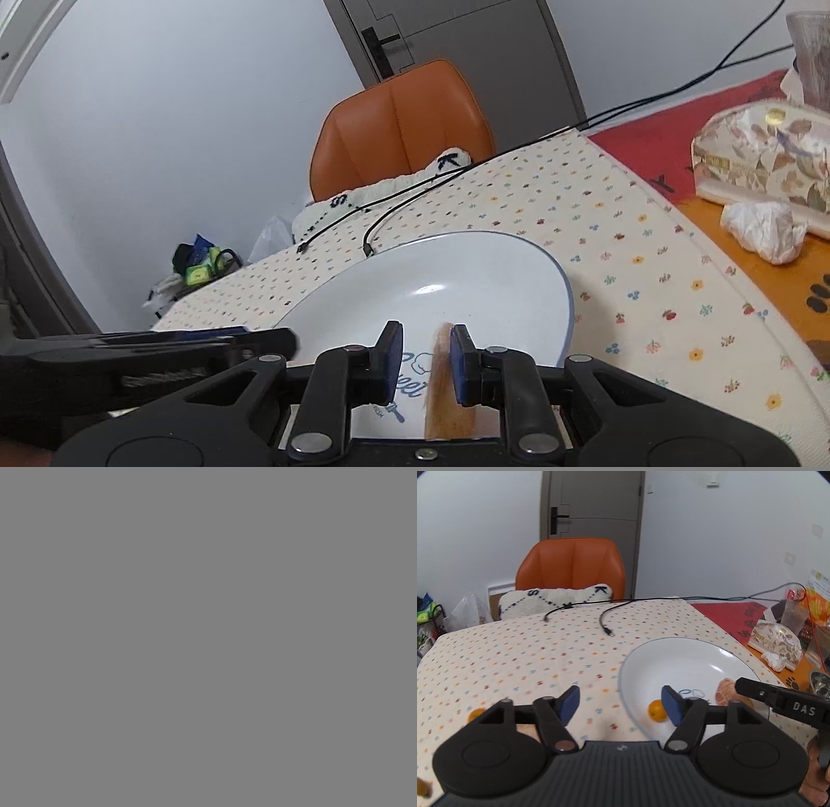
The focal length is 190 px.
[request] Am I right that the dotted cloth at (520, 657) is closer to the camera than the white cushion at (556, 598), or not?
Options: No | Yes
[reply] Yes
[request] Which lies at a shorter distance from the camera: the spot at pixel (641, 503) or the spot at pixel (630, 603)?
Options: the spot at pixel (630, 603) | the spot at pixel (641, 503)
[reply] the spot at pixel (630, 603)
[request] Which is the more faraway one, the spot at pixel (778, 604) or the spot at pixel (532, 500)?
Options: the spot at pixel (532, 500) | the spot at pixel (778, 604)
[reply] the spot at pixel (532, 500)
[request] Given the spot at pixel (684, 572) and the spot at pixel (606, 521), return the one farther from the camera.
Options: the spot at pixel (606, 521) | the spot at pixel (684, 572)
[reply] the spot at pixel (606, 521)
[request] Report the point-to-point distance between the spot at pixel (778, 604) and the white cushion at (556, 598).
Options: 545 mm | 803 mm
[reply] 803 mm
